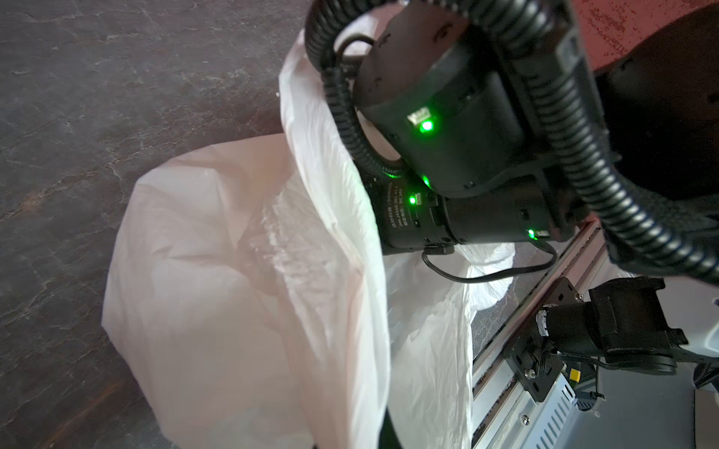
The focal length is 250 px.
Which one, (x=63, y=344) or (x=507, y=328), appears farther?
(x=507, y=328)

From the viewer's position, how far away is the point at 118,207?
24.4 cm

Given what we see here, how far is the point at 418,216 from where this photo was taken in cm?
14.3

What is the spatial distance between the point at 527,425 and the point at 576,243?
0.350m

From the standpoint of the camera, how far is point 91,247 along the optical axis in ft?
0.741

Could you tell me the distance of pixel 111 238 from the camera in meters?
0.234

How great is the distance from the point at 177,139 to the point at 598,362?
1.820ft

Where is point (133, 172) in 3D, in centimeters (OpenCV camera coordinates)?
(-23.0, -4.9, 26.0)

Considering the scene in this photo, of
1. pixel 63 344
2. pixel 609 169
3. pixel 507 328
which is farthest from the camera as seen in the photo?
pixel 507 328

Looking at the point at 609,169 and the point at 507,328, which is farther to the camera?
the point at 507,328

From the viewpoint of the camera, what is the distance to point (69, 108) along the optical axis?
261 millimetres

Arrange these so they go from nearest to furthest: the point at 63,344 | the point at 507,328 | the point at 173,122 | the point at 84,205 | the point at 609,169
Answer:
the point at 609,169, the point at 63,344, the point at 84,205, the point at 173,122, the point at 507,328

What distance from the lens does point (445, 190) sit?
10.3cm

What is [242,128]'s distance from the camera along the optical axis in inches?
12.79

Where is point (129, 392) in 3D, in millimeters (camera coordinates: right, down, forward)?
(-181, 126, 201)

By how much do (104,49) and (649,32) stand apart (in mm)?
782

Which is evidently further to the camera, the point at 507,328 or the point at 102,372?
the point at 507,328

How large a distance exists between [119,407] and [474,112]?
301 mm

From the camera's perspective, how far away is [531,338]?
35.0 centimetres

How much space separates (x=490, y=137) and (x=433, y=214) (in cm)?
5.7

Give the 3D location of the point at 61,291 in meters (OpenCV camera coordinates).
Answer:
(-0.244, 0.053, 0.208)

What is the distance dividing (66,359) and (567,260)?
26.38 inches

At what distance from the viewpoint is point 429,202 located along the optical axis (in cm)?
13.6
